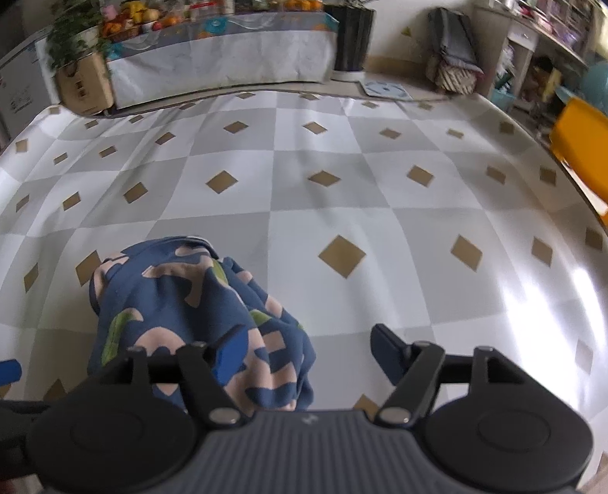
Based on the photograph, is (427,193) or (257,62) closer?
(427,193)

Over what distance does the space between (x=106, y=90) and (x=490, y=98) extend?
2310mm

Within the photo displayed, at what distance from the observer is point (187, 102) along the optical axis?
0.72 m

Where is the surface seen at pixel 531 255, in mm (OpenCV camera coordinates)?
(362, 7, 353)

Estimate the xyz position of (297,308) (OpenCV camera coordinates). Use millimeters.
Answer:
(-7, 64, 293)

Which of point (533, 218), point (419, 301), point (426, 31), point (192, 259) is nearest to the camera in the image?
point (192, 259)

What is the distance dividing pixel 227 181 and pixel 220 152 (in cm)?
9.8

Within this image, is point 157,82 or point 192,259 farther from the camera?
point 157,82

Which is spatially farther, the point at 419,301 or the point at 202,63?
the point at 202,63

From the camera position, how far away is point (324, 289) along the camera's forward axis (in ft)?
1.01

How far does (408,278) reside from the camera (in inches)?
12.57

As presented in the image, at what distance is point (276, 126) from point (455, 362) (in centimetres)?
60.4

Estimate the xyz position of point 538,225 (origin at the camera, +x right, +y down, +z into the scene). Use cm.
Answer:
(42.1, -4.6, 39.1)

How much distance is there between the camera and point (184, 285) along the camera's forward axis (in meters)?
0.21

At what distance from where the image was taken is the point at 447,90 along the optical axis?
1454mm

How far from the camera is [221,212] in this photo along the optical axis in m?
0.41

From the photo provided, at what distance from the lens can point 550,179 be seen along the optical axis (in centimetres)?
45.8

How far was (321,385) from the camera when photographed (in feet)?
0.80

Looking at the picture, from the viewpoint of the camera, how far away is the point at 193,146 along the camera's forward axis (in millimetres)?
542

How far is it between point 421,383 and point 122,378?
9.1 centimetres

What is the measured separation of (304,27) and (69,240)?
1.42m

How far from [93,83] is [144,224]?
139.2cm

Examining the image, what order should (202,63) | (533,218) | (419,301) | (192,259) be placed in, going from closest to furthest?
(192,259)
(419,301)
(533,218)
(202,63)
